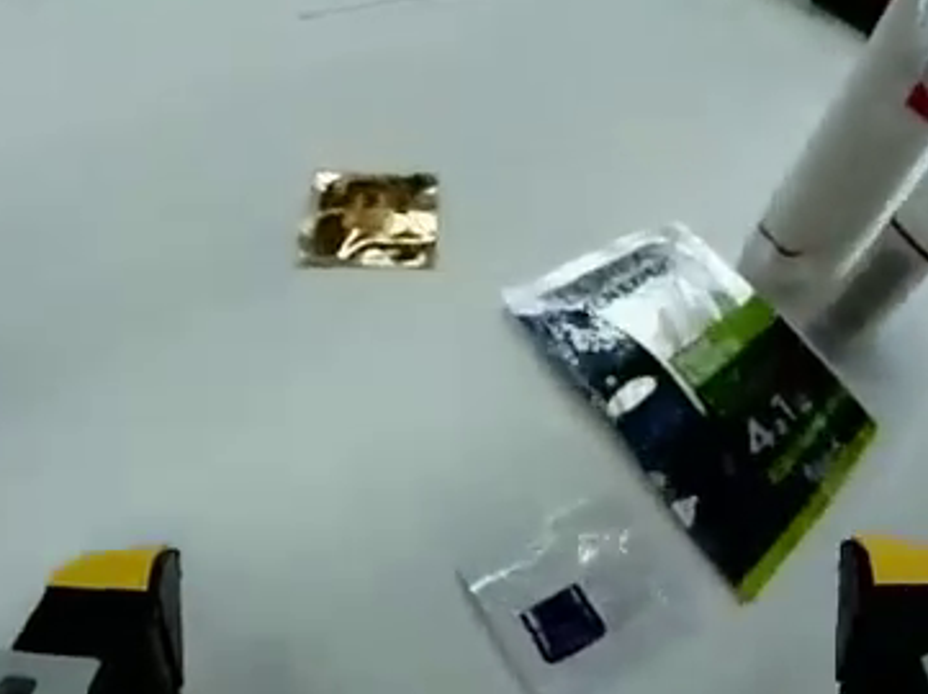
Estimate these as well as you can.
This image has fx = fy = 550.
(1) teleop here, will the small gold foil packet near x=374, y=219 fit between the pads at 13 cm open? (yes/no)
Solution: yes
(2) For this image, determine the depth of the small gold foil packet near x=374, y=219. (in cm) Number only.
Solution: 25.2
